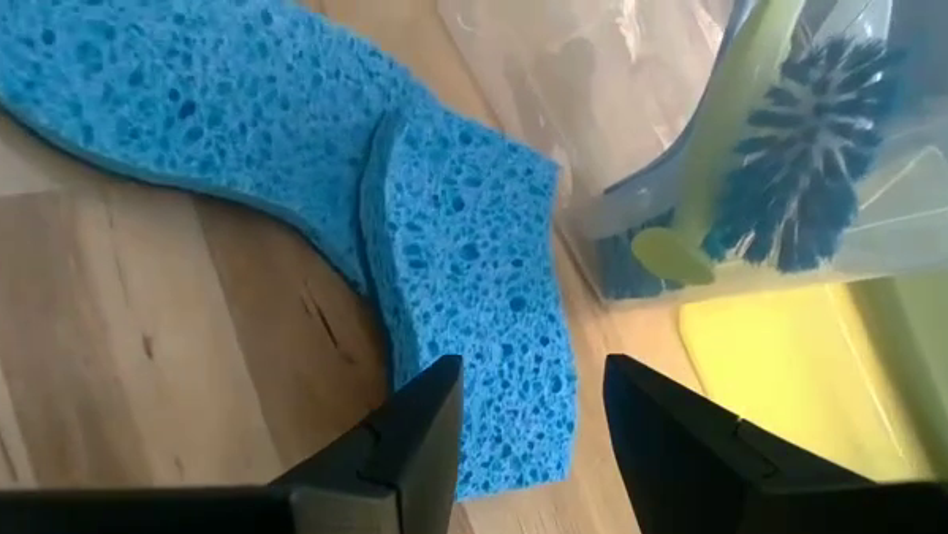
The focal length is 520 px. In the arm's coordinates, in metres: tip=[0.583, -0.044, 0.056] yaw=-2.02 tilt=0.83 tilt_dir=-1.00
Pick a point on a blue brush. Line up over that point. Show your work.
Blue brush: at (787, 208)
Spot straight below the gripper: (474, 386)
Offset right in the picture ≈ 0.076 m
Offset up in the picture ≈ 0.051 m
Picture right, in the arm's axes = (cos(yaw), sin(yaw)) = (cos(-2.02), sin(-2.02)) = (-0.434, -0.901)
Picture up, in the arm's axes = (-sin(yaw), cos(yaw)) = (0.901, -0.434)
Move = offset right × picture right + offset up × picture up = 0.076 × (-0.434, -0.901) + 0.051 × (0.901, -0.434) = (0.013, -0.091) m
New position = tip + move = (0.583, -0.044) + (0.013, -0.091) = (0.596, -0.135) m
Distance to move = √(0.013² + (-0.091)²) = 0.092 m
Lined up before the move (within 0.02 m)? 0.092 ≥ 0.02, so no
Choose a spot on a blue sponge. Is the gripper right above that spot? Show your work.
Blue sponge: at (459, 187)
Spot straight below the gripper: (474, 386)
Offset right in the picture ≈ -0.008 m
Offset up in the picture ≈ 0.055 m
Picture right, in the arm's axes = (cos(yaw), sin(yaw)) = (cos(-2.02), sin(-2.02)) = (-0.434, -0.901)
Picture up, in the arm's axes = (-sin(yaw), cos(yaw)) = (0.901, -0.434)
Move = offset right × picture right + offset up × picture up = -0.008 × (-0.434, -0.901) + 0.055 × (0.901, -0.434) = (0.053, -0.017) m
New position = tip + move = (0.583, -0.044) + (0.053, -0.017) = (0.636, -0.061) m
Distance to move = √(0.053² + (-0.017)²) = 0.056 m
Lined up (within 0.02 m)? 0.056 ≥ 0.02, so no
